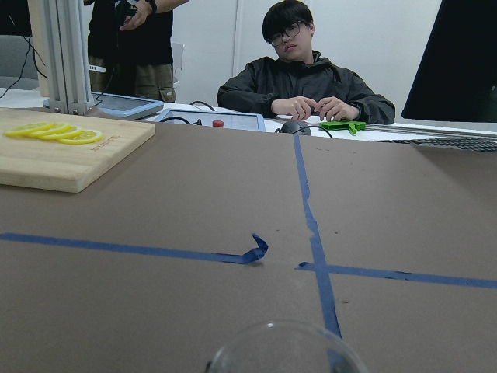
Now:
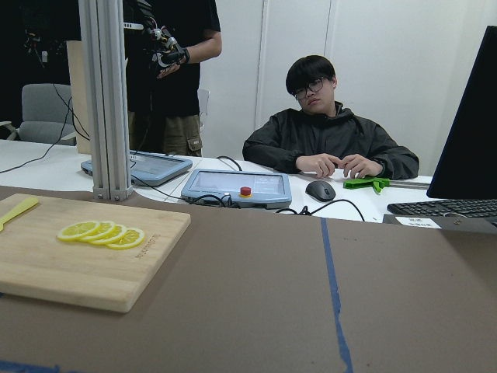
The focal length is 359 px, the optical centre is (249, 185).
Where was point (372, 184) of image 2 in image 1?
[348, 127]
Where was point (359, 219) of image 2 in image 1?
hidden
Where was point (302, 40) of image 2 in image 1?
out of view
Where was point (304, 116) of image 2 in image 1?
[280, 64]
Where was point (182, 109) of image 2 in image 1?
[153, 58]
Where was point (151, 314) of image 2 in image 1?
[105, 195]
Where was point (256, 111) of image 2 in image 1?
[233, 68]
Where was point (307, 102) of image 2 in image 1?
[284, 49]
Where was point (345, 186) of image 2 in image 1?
[321, 128]
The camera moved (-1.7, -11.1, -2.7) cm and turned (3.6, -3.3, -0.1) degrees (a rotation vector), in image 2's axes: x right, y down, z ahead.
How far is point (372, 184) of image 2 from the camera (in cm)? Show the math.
Same point in image 1: (348, 127)
Lens distortion: small
Corrected for the turn = (348, 127) rotated by (-3.6, 3.3, 0.1) degrees = (370, 149)
Shift in y = 149 − 184 = -35 px
Pixels from centre = 149 − 185 = -36 px
Depth = (focal length × move down − pixels from centre × move ahead) / shift = (359 × (-11.1) − (-36) × (-2.7)) / (-35) = (-3984.9 − 97.2) / (-35) = -4082.1 / (-35) = 116.6 cm
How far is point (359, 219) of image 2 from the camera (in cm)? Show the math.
Same point in image 1: hidden, so can't triangulate
Estimated depth ≈ 92.5 cm
